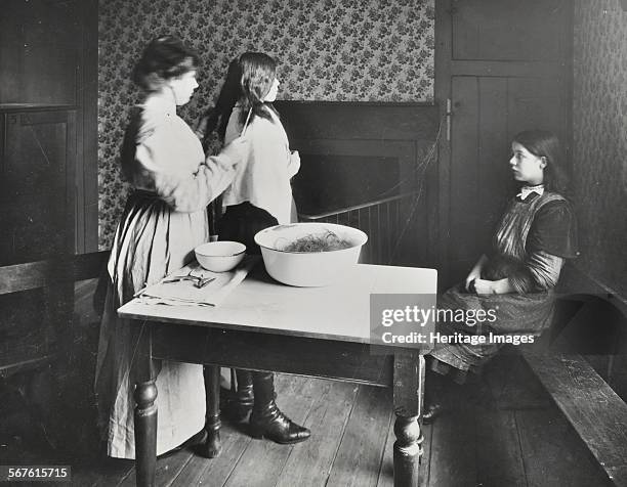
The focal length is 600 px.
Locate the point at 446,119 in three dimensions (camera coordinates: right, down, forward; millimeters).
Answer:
(386, -362, 1754)

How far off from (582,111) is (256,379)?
48.4 inches

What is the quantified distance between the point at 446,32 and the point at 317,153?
49cm

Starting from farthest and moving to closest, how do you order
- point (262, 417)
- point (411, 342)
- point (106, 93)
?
point (262, 417), point (106, 93), point (411, 342)

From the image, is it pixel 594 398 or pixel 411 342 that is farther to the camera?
pixel 594 398

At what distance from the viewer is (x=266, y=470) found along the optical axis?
5.70 feet

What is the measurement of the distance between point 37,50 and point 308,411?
1363 millimetres

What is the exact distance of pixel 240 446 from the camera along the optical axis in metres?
1.86

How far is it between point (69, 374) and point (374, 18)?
1.32 m

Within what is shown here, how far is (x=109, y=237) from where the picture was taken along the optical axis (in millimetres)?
1607

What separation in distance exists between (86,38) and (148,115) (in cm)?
30

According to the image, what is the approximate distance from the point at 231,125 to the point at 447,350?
3.21ft

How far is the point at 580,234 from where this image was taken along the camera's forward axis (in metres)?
1.71

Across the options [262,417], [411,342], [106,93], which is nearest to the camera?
[411,342]

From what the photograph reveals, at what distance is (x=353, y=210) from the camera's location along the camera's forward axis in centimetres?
174

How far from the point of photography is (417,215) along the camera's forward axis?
5.77ft

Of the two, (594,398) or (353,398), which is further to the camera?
(353,398)

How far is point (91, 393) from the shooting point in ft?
5.67

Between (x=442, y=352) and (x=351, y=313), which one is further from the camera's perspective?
(x=442, y=352)

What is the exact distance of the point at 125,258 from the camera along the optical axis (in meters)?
1.59

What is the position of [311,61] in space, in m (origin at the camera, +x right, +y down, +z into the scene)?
(0.00, -0.50, 1.67)

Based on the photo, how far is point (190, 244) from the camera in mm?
1592

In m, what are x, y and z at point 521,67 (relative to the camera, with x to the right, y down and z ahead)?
(0.56, -0.47, 1.62)
